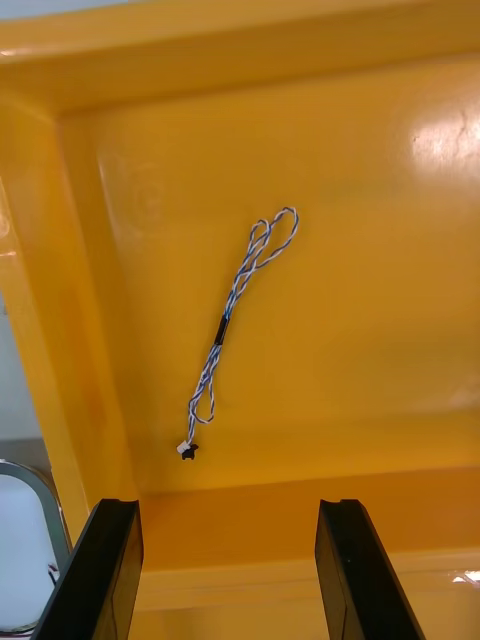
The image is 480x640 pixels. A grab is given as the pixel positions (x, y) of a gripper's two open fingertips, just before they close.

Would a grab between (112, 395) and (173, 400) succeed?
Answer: No

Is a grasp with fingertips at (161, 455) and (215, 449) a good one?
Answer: Yes

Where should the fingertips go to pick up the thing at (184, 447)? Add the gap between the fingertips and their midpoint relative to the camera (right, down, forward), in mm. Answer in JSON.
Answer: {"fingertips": [[162, 447], [211, 451]], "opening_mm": 35, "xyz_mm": [-32, 94, 286]}

